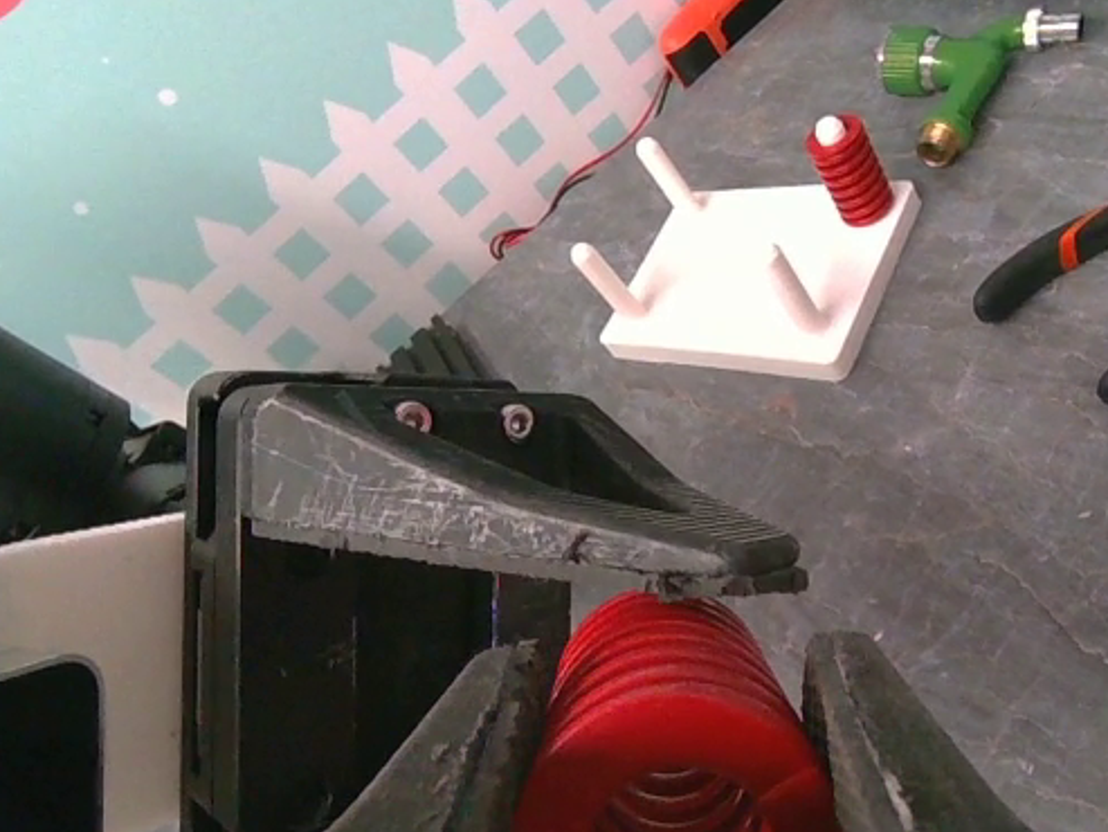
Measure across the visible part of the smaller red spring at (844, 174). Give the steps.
True size ≈ 2.7 cm
Edges: (826, 183), (877, 160)
Size in the image = √((877 - 826)² + (183 - 160)²) = 56 px
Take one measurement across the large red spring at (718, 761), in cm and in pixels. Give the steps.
True size ≈ 2.6 cm
Edges: (538, 761), (819, 761)
Size in the image = 819 - 538 = 281 px
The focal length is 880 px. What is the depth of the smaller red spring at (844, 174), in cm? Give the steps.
Distance = focal length × true size / size in the image = 880 × 2.7 / 56 = 42.4 cm
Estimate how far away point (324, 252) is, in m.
0.653
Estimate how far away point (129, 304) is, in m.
0.608
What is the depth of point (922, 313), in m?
0.420
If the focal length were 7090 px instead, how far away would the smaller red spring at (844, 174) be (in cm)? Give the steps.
Distance = focal length × true size / size in the image = 7090 × 2.7 / 56 = 341.8 cm
